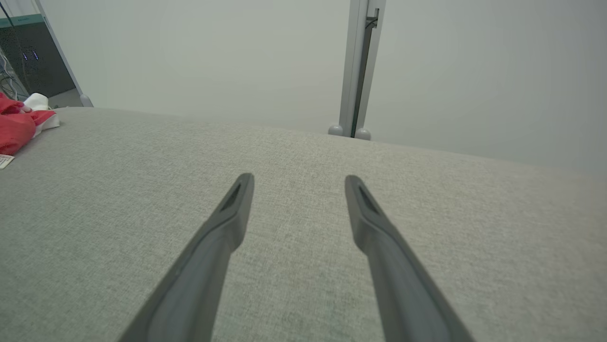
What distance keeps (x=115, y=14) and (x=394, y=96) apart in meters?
0.790

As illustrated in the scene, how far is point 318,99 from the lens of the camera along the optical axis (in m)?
0.586

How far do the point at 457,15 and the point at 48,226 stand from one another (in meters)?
0.635

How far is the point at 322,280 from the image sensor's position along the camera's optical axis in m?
0.141

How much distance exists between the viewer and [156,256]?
0.505 ft

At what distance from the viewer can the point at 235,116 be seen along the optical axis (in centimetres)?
69.4

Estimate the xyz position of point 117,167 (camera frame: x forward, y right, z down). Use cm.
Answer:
(24.1, -19.6, 0.0)

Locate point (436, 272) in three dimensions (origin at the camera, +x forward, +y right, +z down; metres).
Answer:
(0.146, 0.087, 0.068)

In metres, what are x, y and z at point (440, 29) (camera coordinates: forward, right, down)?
(0.429, 0.266, -0.264)

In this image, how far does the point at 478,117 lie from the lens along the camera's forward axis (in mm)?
493

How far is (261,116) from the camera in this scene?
2.187ft

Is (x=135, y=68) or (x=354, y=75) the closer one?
(x=354, y=75)

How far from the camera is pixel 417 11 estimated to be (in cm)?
42.6

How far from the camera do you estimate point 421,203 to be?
0.655ft

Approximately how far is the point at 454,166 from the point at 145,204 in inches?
12.33

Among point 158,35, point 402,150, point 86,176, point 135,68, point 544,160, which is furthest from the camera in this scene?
point 135,68

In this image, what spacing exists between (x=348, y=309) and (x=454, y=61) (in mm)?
517

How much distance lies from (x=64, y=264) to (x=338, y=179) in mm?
219

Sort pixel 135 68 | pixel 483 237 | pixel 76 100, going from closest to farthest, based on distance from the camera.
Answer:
pixel 483 237
pixel 135 68
pixel 76 100

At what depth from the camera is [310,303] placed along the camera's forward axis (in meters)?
0.131

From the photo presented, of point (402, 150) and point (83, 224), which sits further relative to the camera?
point (402, 150)

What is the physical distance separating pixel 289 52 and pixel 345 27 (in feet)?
0.450

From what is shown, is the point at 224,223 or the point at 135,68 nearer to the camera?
the point at 224,223
